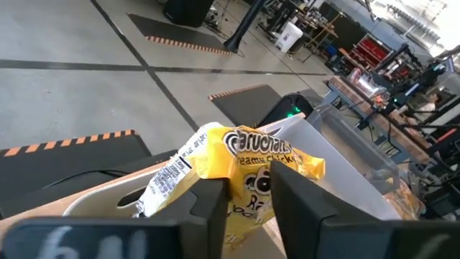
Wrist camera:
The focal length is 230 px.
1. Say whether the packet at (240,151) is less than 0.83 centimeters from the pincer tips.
Nope
